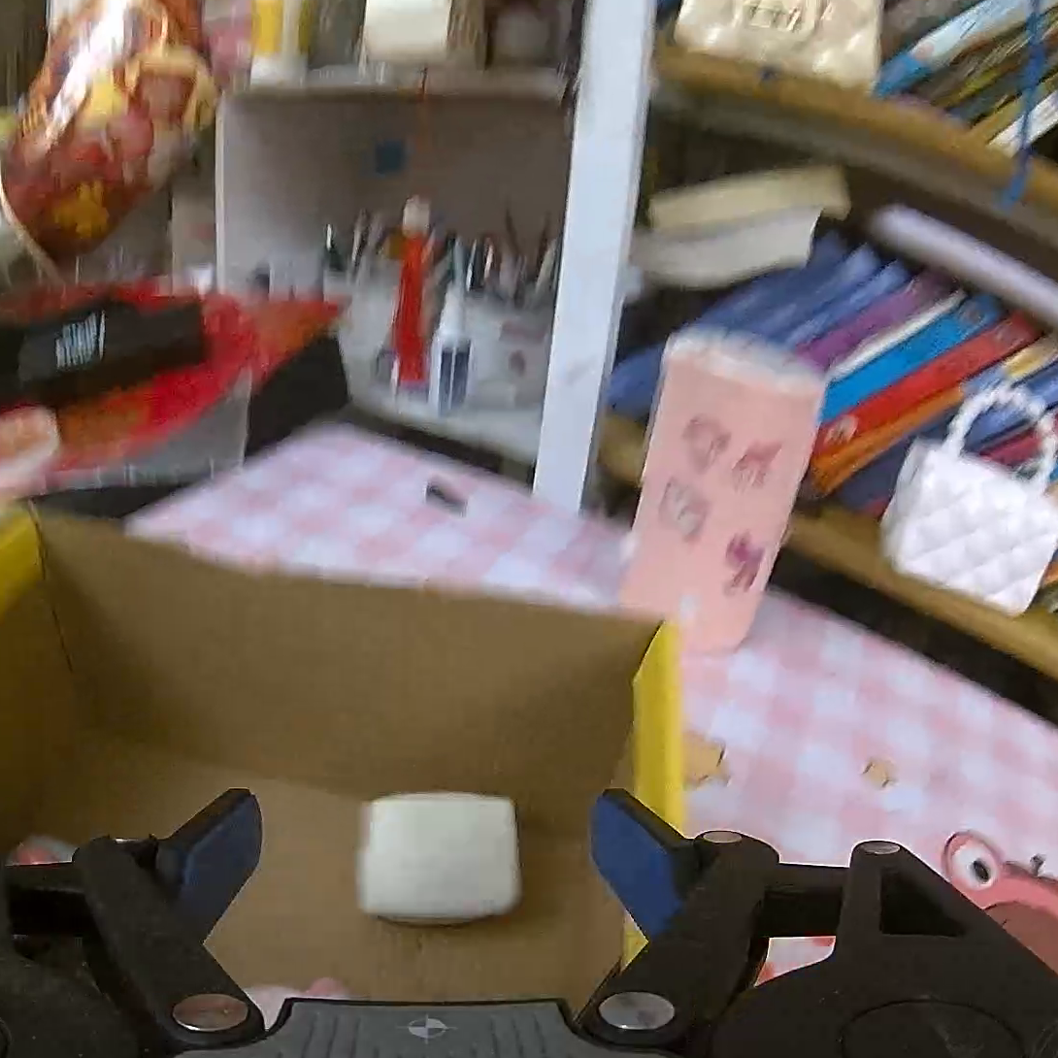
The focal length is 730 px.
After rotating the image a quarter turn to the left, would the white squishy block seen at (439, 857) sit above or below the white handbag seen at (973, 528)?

below

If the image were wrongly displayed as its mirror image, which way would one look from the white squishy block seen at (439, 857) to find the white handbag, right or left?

left

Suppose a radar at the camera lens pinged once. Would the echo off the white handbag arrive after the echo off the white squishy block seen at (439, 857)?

yes

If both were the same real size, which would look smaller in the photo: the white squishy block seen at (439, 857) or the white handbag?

the white handbag

